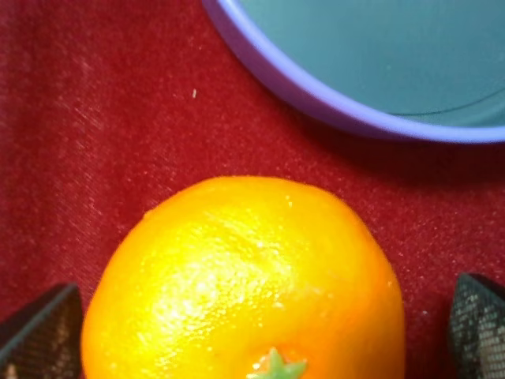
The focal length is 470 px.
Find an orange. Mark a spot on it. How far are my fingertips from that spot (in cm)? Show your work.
Where the fingertips would meet: pixel (269, 314), depth ≈ 12.0 cm
Orange: pixel (253, 278), depth ≈ 9.2 cm
Ahead = object depth - fingertip depth = 9.2 - 12.0 = -2.8 cm
Right of the fingertips ≈ -0.4 cm
Down from the fingertips ≈ -1.4 cm
Distance = √(ahead² + right² + down²) = √((-2.8)² + (-0.4)² + (-1.4)²) = 3.2 cm
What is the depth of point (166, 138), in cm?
14.2
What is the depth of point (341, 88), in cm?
14.8
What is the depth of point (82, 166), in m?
0.14
